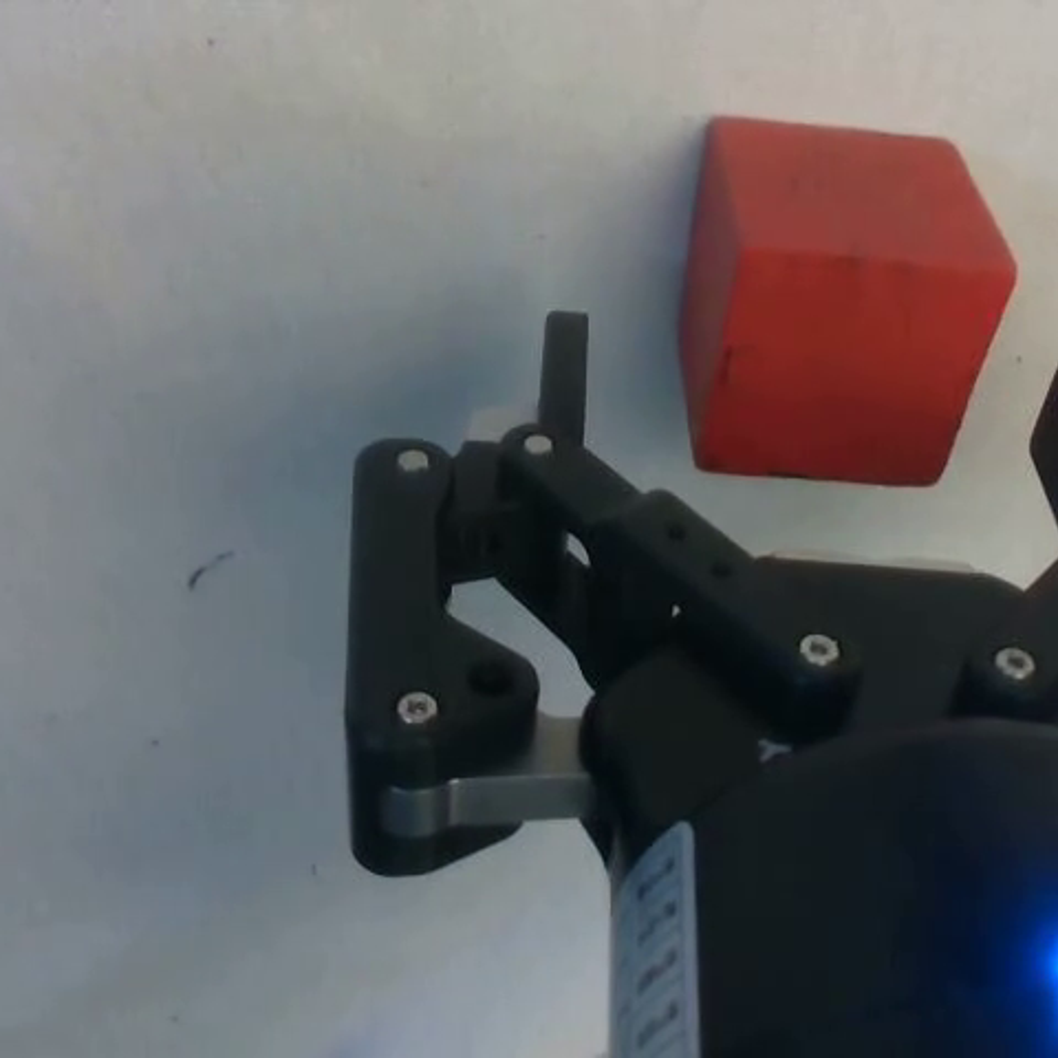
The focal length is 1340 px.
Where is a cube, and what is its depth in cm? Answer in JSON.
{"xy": [840, 296], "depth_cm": 22.8}
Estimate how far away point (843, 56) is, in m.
0.252
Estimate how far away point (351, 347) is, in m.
0.287
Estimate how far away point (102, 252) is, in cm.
26.9
